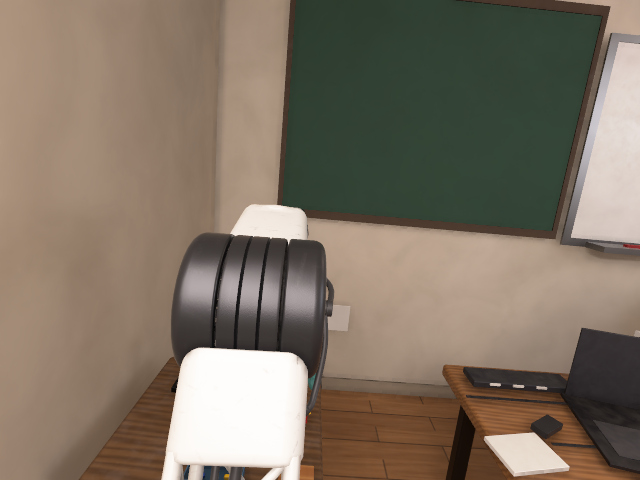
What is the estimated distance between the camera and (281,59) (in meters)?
1.98

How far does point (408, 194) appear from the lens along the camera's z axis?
2.12 metres

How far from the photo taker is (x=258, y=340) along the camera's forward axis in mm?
265

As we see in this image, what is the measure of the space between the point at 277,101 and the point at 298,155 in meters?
0.33

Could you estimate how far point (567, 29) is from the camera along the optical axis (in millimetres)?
1938

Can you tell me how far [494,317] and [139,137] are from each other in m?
2.31

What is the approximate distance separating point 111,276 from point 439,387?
221.1cm

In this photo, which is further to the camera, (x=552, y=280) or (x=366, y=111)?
(x=552, y=280)

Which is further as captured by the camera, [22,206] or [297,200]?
[297,200]

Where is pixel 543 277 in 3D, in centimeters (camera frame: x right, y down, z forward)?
(147.4, 24.7, 228.2)

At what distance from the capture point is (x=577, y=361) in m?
1.27

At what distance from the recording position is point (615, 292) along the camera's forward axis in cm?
231.2

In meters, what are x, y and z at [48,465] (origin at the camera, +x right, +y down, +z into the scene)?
(-0.680, 0.564, 0.866)

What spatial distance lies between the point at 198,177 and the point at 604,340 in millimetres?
1875

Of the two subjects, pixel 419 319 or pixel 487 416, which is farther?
pixel 419 319

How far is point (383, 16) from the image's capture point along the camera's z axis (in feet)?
6.27

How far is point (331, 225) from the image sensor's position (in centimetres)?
219.0

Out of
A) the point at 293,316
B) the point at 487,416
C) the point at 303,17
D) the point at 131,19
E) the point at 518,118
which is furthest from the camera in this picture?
the point at 518,118

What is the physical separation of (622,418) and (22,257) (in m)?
1.83

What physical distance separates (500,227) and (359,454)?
61.90 inches

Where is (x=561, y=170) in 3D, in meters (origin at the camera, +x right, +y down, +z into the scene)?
(1.467, -0.422, 2.102)

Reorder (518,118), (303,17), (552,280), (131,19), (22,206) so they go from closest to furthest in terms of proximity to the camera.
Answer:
(22,206) → (131,19) → (303,17) → (518,118) → (552,280)

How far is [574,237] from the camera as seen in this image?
2.19 m
